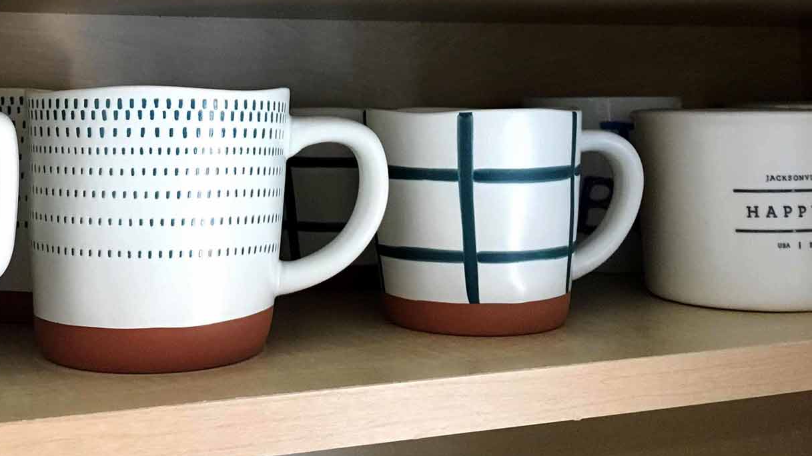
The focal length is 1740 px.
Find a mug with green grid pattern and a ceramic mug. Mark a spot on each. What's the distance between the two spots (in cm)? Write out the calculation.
Mug with green grid pattern: pixel (492, 215), depth ~ 67.8 cm
Ceramic mug: pixel (174, 223), depth ~ 61.4 cm
Gap across the image ~ 12.0 cm
Depth gap = 67.8 - 61.4 = 6.4 cm
Distance = sqrt(gap across the image**2 + depth gap**2) = sqrt(12.0**2 + 6.4**2) = 13.6 cm
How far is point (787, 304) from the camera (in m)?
0.718
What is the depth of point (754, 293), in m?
0.723
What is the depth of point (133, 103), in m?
0.618
